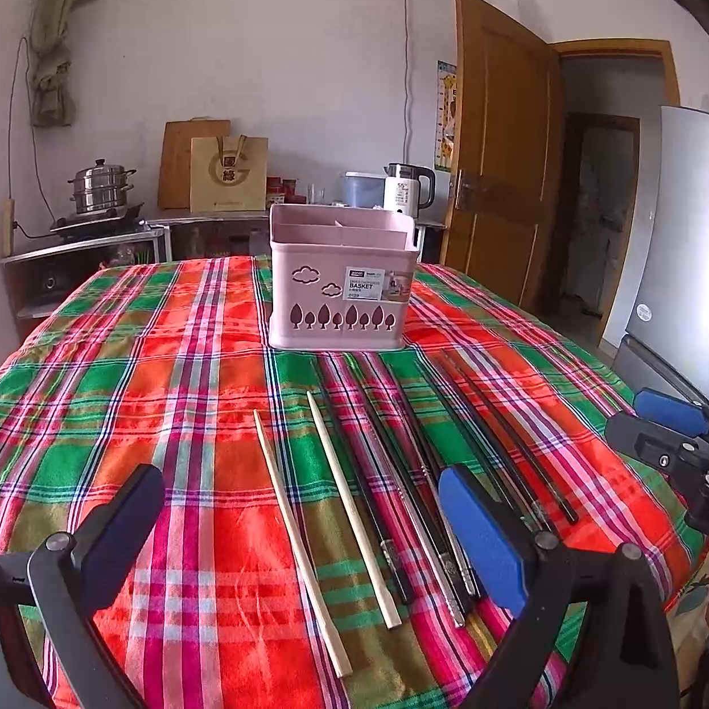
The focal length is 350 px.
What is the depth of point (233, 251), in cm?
152.4
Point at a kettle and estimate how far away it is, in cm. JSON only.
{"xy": [407, 189], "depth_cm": 120.0}
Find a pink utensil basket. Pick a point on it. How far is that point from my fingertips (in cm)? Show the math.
Where the fingertips would meet: at (302, 459), depth ≈ 13.1 cm
Pink utensil basket: at (338, 284), depth ≈ 33.1 cm
Forward = object depth − fingertip depth = 33.1 − 13.1 = 20.0 cm
Right of the fingertips ≈ 3.5 cm
Down from the fingertips ≈ -11.5 cm
Distance = √(forward² + right² + down²) = √(20.0² + 3.5² + (-11.5)²) = 23.3 cm
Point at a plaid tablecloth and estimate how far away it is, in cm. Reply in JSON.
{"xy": [136, 402], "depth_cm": 27.0}
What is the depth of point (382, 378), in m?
0.319
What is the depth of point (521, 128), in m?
1.133
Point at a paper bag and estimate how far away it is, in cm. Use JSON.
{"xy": [227, 174], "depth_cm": 122.2}
